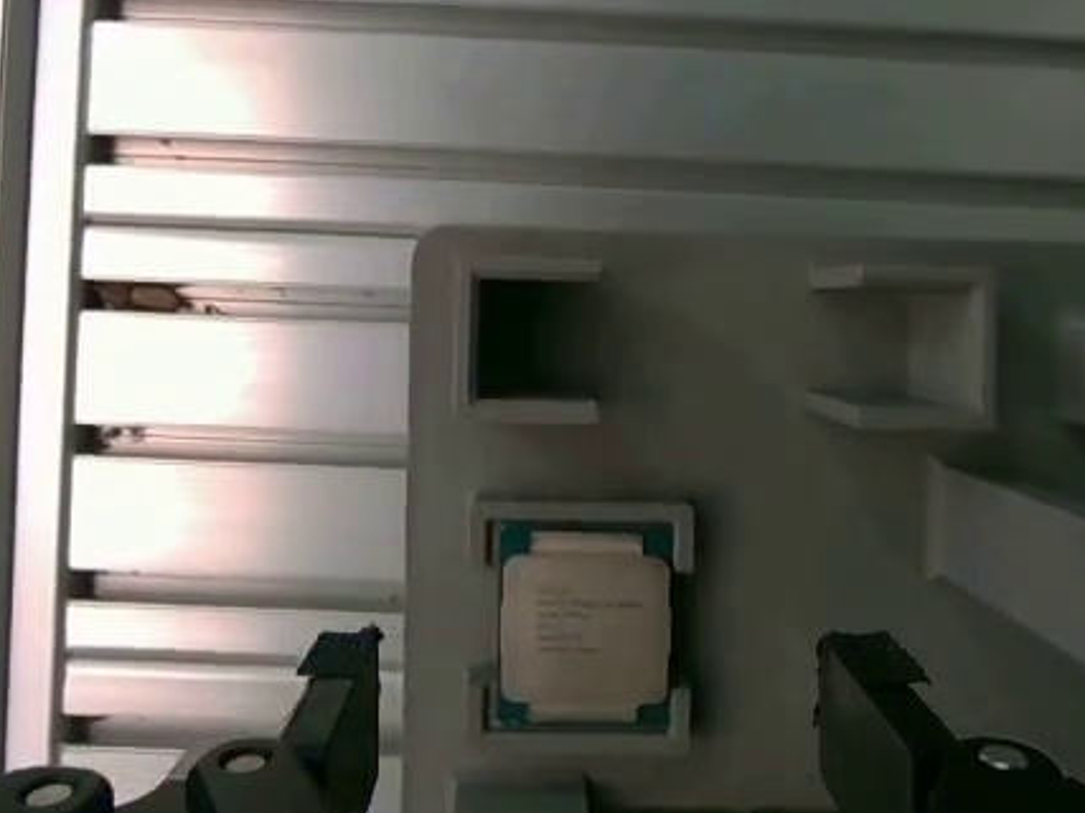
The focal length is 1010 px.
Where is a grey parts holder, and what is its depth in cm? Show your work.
Pixel: (776, 389)
Edges: (800, 808), (810, 239)
Apparent size = sqrt((810 - 800)**2 + (808 - 239)**2) = 569 px
Real size ~ 15.5 cm
Depth = focal length * real size / apparent size = 1010 * 15.5 / 569 = 27.5 cm
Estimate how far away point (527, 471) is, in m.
0.270
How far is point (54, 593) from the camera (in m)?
0.272
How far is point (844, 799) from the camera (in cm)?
12.7
